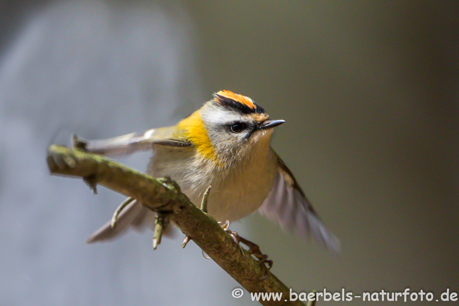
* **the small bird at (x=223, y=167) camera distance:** 14.4cm
